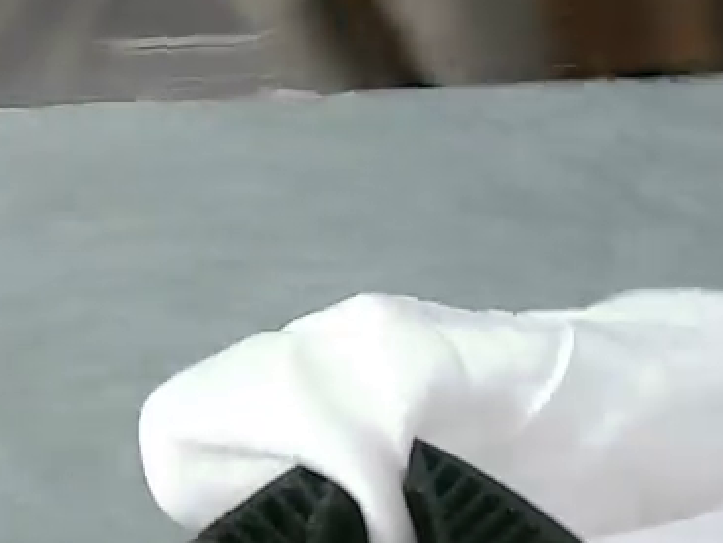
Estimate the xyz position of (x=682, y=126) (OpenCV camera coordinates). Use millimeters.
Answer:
(137, -62, 374)

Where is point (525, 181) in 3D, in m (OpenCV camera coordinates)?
(0.072, -0.039, 0.388)

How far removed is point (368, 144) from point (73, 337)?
0.16 meters

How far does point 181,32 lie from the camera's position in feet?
5.26

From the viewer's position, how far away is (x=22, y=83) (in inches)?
68.68

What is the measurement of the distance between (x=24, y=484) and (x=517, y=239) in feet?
0.78

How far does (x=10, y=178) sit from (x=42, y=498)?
18.4 cm

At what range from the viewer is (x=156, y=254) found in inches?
17.06

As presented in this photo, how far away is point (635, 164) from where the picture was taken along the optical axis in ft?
1.23

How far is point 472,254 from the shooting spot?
38.1 centimetres

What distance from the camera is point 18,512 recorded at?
0.39 m

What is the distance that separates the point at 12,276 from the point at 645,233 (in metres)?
0.31

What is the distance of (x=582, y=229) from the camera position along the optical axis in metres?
0.37

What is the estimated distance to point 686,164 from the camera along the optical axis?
0.37 metres

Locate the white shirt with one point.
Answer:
(608, 408)
